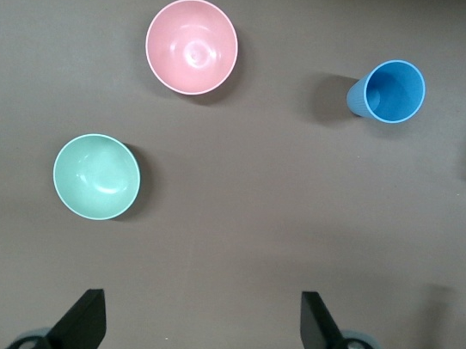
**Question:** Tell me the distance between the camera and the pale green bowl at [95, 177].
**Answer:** 55.8 centimeters

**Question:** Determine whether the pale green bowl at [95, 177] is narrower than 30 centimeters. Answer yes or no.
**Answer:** yes

